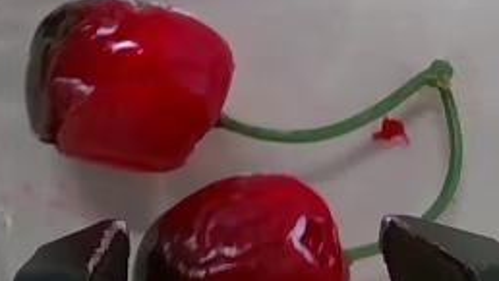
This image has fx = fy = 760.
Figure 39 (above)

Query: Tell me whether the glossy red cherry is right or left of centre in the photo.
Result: Left.
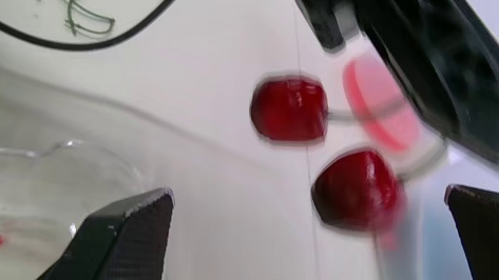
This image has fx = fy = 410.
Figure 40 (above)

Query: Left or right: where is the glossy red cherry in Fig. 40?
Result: Right.
